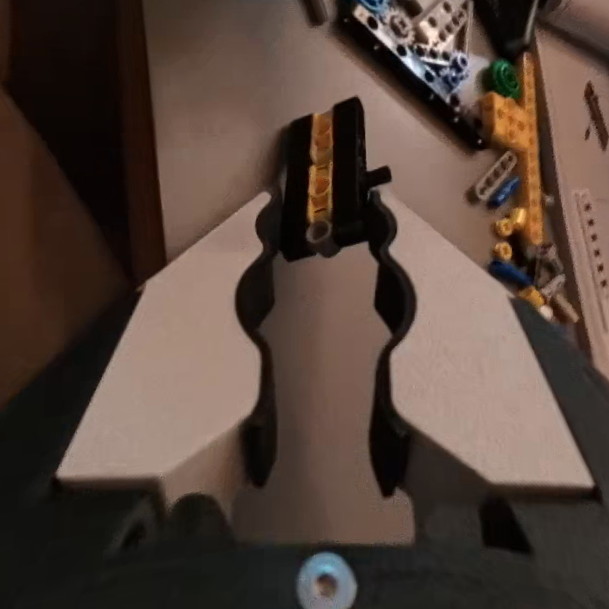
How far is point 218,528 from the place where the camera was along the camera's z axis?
62 millimetres

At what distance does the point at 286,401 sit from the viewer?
0.504 feet

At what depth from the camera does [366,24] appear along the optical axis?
17.7 centimetres

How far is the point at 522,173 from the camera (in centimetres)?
22.7

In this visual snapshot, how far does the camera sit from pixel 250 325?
100 mm

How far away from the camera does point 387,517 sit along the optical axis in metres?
0.17
